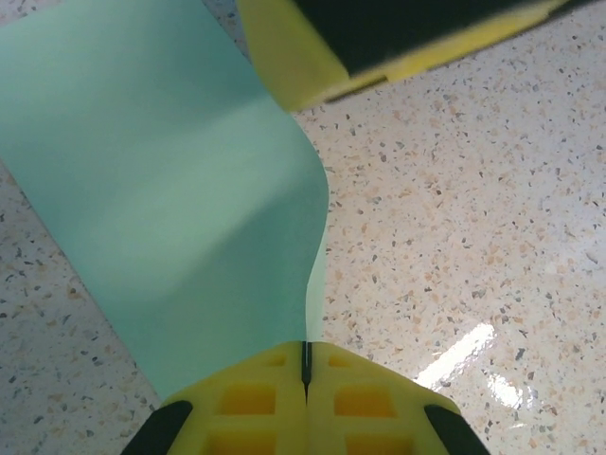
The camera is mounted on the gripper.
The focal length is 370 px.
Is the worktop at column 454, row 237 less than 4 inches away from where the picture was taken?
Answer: no
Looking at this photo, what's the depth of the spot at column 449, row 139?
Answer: about 160 millimeters
